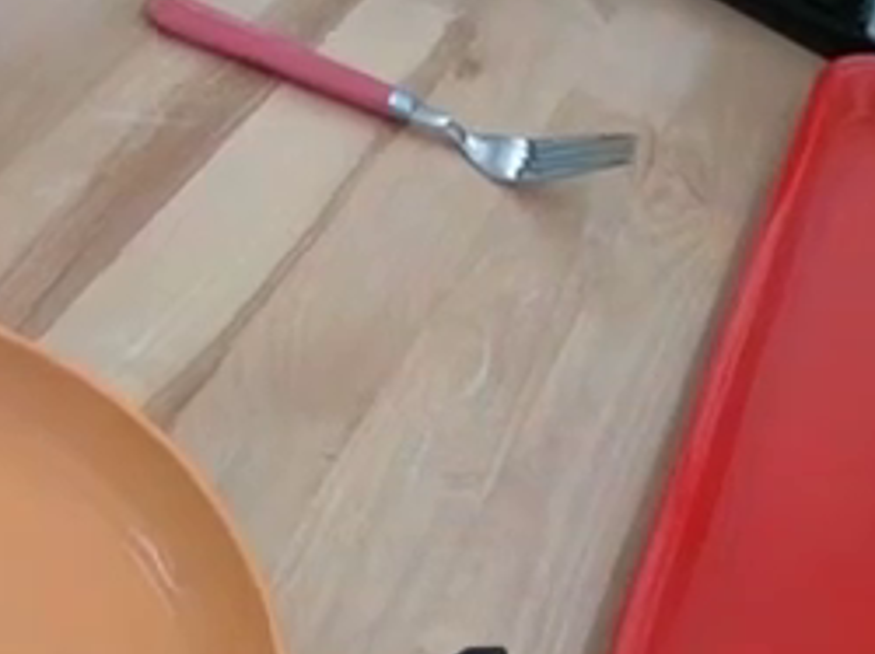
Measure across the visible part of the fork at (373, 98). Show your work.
True size: about 17.6 cm
Edges: (155, 31), (603, 170)
Size in the image = sqrt((603 - 155)^2 + (170 - 31)^2) = 469 px
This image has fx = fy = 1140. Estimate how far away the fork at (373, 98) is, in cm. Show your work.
Depth = focal length * true size / size in the image = 1140 * 17.6 / 469 = 42.8 cm
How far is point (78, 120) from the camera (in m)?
0.381
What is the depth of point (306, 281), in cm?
37.7
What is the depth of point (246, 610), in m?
0.279
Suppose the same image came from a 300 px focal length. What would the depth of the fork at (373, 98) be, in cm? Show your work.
Depth = focal length * true size / size in the image = 300 * 17.6 / 469 = 11.3 cm
